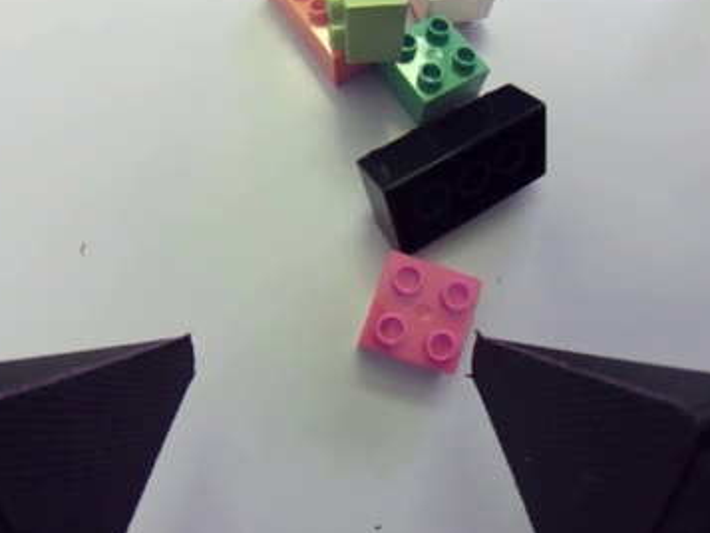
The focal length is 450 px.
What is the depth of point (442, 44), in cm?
15.6
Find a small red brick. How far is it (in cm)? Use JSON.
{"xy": [420, 311], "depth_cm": 13.4}
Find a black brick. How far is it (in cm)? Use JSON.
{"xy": [454, 166], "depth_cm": 13.3}
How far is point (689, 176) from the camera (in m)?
0.158
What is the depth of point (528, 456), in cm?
7.7
